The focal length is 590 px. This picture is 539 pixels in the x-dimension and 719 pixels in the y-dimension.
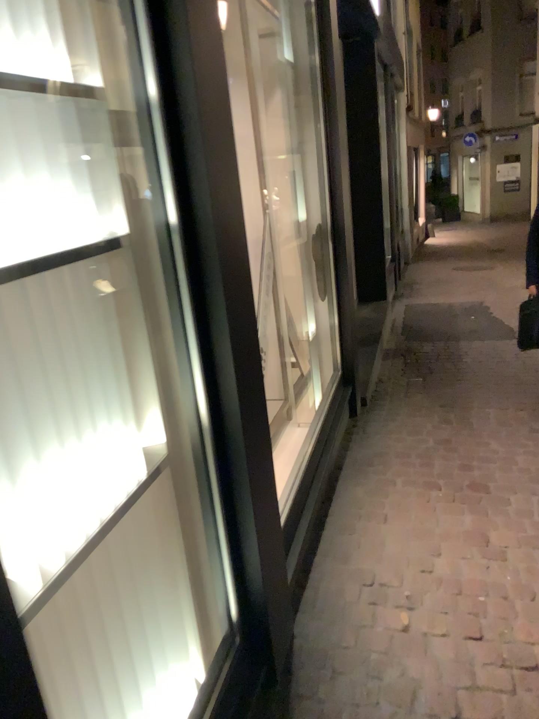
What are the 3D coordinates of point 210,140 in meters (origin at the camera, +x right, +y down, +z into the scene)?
(-0.13, -0.48, 1.36)

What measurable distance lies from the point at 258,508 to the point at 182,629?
2.23ft

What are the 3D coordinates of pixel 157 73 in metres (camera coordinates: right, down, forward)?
(-0.24, -0.59, 1.27)

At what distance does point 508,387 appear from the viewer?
4078mm

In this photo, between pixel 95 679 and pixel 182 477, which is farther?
pixel 95 679

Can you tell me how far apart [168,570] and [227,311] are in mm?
1224

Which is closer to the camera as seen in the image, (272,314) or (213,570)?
(213,570)

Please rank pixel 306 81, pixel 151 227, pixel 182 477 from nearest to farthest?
pixel 151 227 < pixel 182 477 < pixel 306 81

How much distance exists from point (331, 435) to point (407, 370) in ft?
5.70

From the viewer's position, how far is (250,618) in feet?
5.34

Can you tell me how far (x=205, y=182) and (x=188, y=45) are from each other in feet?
0.95

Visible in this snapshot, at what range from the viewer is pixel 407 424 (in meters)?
3.54

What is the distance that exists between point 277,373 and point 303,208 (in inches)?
39.3

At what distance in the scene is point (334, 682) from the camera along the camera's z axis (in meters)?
1.68

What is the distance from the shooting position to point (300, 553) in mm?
2318

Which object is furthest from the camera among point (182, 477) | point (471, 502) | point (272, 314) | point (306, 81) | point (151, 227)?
point (272, 314)

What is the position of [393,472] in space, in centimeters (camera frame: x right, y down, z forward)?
(62, 60, 294)

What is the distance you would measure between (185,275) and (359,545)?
1.48 meters

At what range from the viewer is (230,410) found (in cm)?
148

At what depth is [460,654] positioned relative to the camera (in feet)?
5.76

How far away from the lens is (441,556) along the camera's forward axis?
7.31ft

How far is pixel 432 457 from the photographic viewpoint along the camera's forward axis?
3059mm

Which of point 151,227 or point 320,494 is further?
point 320,494
